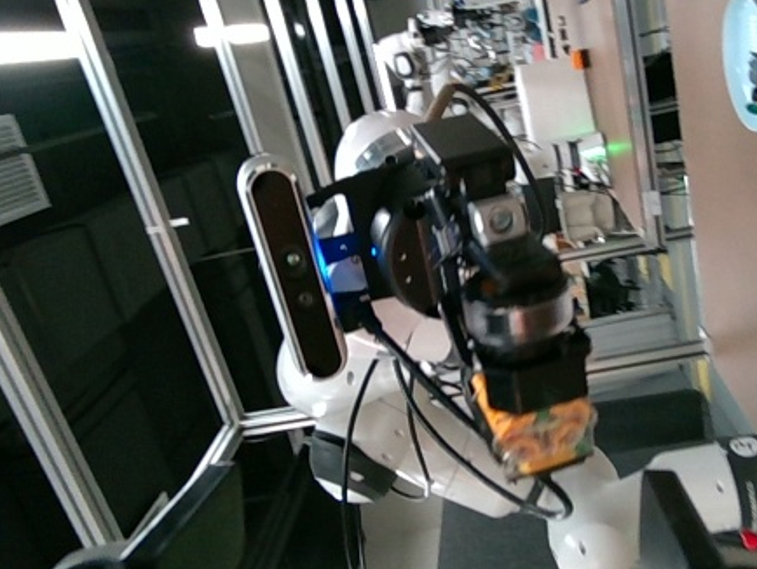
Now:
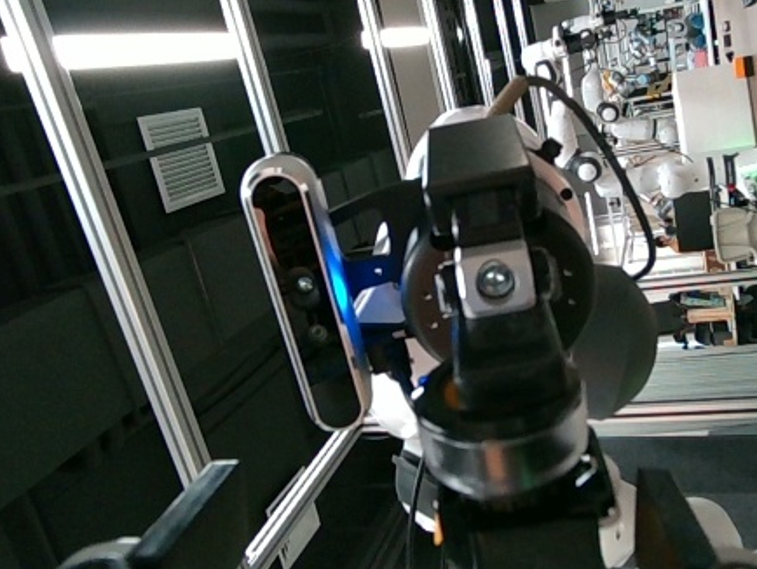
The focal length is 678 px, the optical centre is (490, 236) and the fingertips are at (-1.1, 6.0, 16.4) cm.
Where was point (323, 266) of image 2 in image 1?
[310, 242]
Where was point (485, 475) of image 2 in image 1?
[519, 331]
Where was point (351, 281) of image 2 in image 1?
[325, 256]
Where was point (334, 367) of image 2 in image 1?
[317, 327]
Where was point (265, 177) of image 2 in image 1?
[260, 172]
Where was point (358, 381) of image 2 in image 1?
[338, 337]
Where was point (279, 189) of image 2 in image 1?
[273, 181]
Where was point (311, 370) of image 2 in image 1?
[299, 330]
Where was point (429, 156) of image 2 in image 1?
[430, 142]
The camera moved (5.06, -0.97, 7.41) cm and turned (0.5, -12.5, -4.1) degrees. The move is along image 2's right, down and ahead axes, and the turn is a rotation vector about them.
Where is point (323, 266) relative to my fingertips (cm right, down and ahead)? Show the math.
Match in image 1: (310, 242)
Lens distortion: small
Without the rotation = (310, 242) rotated by (-0.5, 12.5, 4.1) degrees = (462, 240)
Shift in x = 462 - 323 = 139 px
Pixels from centre = 462 - 490 = -28 px
Depth = (focal length * move right - pixels from centre * move ahead) / shift = (678 * 5.06 - (-28) * 7.41) / 139 = (3430.68 - (-207.48)) / 139 = 3638.16 / 139 = 26.2 cm
Right of the camera = (x - centre x) * depth / focal length = (323 - 490) * 26.2 / 678 = -6.5 cm
Down from the camera = (y - centre y) * depth / focal length = (266 - 236) * 26.2 / 678 = 1.2 cm
From the fingertips = (right, down, depth) - fingertips = (-6.5, 1.2, 26.2) - (-1.1, 6.0, 16.4) = (-5.4, -4.8, 9.8) cm
Between the fingers? no
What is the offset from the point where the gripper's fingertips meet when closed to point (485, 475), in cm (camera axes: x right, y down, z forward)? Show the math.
Match in image 1: (519, 331)
Lens distortion: small
Without the rotation = (519, 331) rotated by (-0.5, 12.5, 4.1) degrees = (664, 348)
Shift in x = 664 - 485 = 179 px
Pixels from centre = 664 - 490 = 174 px
Depth = (focal length * move right - pixels from centre * move ahead) / shift = (678 * 5.06 - 174 * 7.41) / 179 = (3430.68 - 1289.34) / 179 = 2141.34 / 179 = 12.0 cm
Right of the camera = (x - centre x) * depth / focal length = (485 - 490) * 12.0 / 678 = -0.1 cm
Down from the camera = (y - centre y) * depth / focal length = (475 - 236) * 12.0 / 678 = 4.2 cm
From the fingertips = (right, down, depth) - fingertips = (-0.1, 4.2, 12.0) - (-1.1, 6.0, 16.4) = (1.0, -1.8, -4.4) cm
Between the fingers? no
